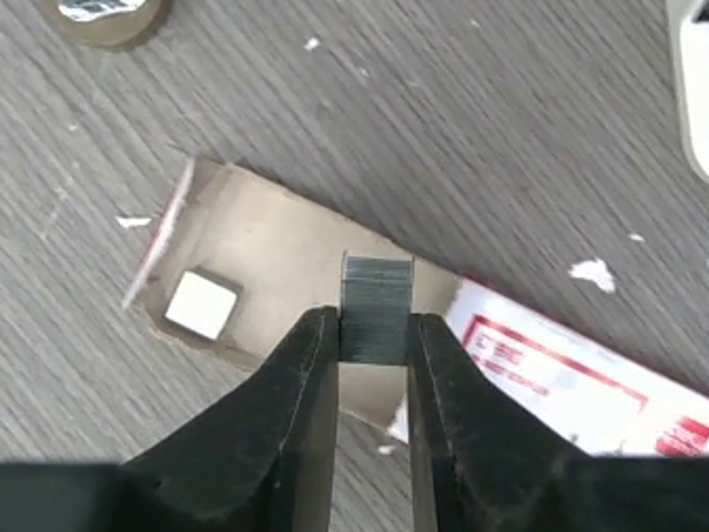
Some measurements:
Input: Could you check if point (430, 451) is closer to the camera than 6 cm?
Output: Nope.
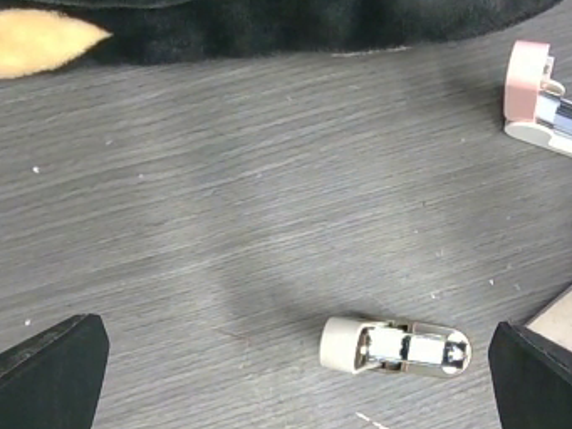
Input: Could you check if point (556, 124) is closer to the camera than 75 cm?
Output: Yep.
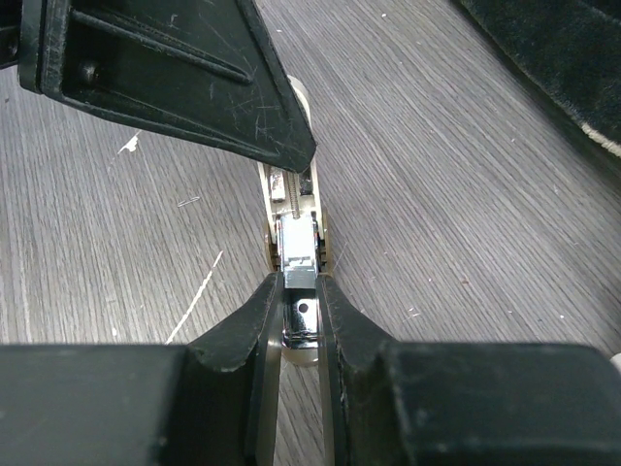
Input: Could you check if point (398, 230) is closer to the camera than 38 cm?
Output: Yep.
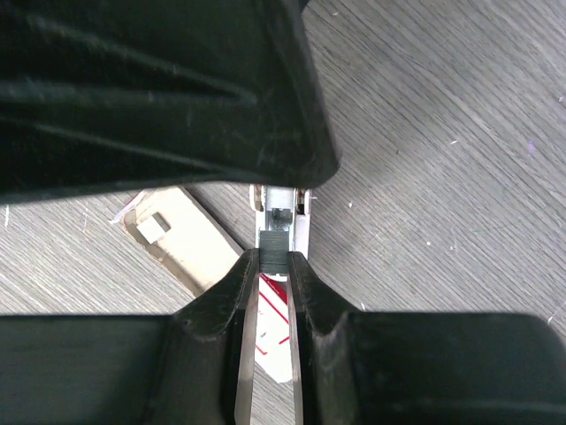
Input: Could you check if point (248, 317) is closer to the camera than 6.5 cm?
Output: Nope.
